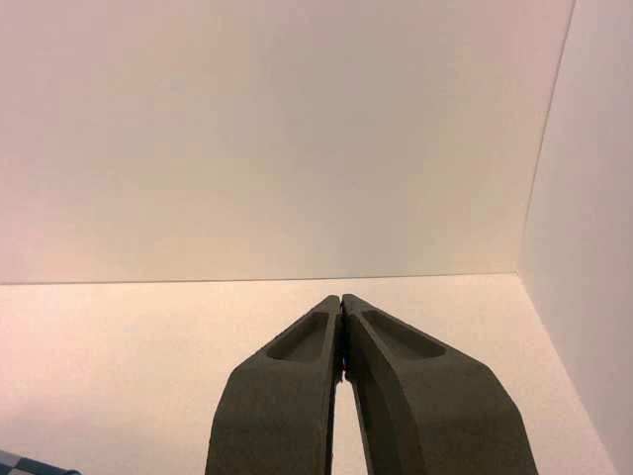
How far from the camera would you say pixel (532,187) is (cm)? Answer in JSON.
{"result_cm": 61.2}
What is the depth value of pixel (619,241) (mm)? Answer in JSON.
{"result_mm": 434}
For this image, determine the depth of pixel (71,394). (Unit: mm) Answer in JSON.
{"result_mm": 547}
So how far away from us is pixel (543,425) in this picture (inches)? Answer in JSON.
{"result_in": 18.3}
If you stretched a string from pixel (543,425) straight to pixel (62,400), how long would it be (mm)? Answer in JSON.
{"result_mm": 584}
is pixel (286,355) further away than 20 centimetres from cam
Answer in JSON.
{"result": false}
